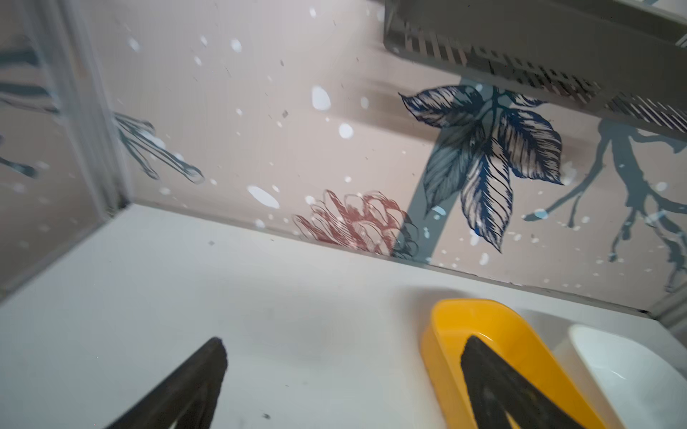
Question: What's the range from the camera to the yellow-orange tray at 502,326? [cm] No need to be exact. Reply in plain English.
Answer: The estimated depth of the yellow-orange tray at 502,326 from the camera is 36 cm.

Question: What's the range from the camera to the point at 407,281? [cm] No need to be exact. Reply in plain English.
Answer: The estimated depth of the point at 407,281 from the camera is 45 cm.

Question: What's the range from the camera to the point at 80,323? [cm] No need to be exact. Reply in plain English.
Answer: The estimated depth of the point at 80,323 from the camera is 28 cm.

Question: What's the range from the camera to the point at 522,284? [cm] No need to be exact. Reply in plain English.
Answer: The estimated depth of the point at 522,284 from the camera is 55 cm.

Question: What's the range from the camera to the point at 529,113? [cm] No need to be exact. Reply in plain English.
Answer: The estimated depth of the point at 529,113 from the camera is 38 cm.

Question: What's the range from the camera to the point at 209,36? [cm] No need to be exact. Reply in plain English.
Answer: The estimated depth of the point at 209,36 from the camera is 34 cm.

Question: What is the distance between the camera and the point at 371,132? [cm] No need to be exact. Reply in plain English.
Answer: The photo places the point at 371,132 at a depth of 40 cm.

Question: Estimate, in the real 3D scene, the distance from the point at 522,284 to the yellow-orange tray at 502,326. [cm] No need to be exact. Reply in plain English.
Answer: distance from the point at 522,284 to the yellow-orange tray at 502,326 is roughly 26 cm

